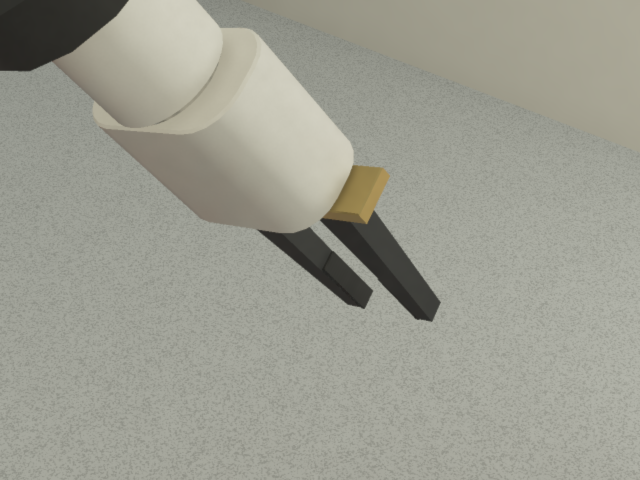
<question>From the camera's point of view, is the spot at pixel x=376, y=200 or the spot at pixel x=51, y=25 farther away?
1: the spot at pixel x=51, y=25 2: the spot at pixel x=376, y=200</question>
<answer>2</answer>
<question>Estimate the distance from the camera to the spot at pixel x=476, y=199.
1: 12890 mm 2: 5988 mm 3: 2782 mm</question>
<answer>3</answer>
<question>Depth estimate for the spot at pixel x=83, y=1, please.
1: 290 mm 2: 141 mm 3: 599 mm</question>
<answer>1</answer>
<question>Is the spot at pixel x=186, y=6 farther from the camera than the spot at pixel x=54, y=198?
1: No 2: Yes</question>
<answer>1</answer>
